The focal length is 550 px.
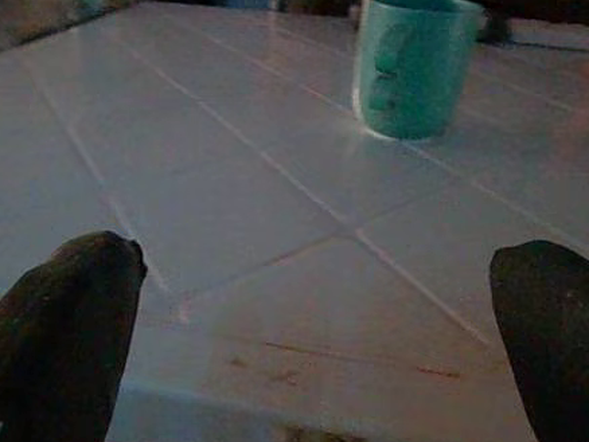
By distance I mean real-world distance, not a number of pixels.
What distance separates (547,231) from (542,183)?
0.07m

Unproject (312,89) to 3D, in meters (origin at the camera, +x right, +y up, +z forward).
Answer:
(0.016, 0.120, 0.499)

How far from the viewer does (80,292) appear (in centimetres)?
7.5

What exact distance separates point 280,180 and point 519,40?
1.725ft

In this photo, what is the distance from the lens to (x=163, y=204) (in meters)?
0.30

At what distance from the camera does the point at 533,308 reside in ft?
0.29

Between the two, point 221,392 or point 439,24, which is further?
point 439,24

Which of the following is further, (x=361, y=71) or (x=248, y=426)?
(x=361, y=71)

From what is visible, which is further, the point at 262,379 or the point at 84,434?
the point at 262,379

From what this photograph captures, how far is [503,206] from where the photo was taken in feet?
1.06

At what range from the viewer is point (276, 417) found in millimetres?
179

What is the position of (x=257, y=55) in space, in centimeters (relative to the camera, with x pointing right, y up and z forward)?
(-4.1, 18.1, 60.3)

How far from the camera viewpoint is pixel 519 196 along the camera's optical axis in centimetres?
33.6

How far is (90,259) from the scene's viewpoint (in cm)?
8.3

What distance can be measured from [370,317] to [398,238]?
0.225 feet

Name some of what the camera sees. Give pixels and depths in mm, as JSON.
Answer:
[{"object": "teal mug", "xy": [413, 63], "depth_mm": 355}]

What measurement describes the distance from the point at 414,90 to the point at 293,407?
0.830 ft

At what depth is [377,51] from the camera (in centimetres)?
36.1
